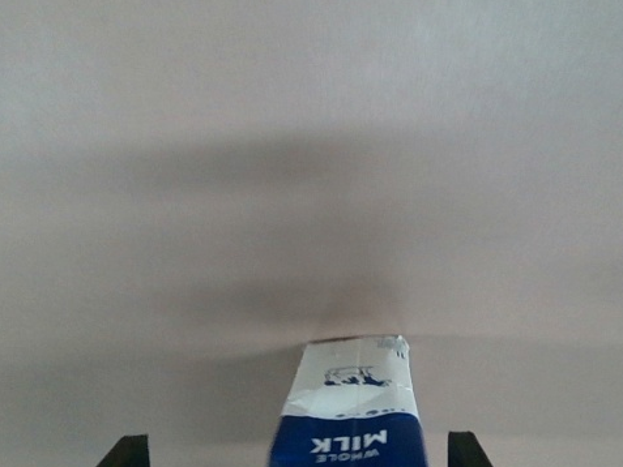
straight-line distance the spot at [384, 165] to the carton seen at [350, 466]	18 centimeters
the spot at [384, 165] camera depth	33 centimeters
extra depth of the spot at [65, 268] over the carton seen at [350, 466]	15 centimeters
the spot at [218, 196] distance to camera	34 centimeters
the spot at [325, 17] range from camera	31 centimeters
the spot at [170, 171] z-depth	34 centimeters
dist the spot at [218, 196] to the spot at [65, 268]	13 centimeters
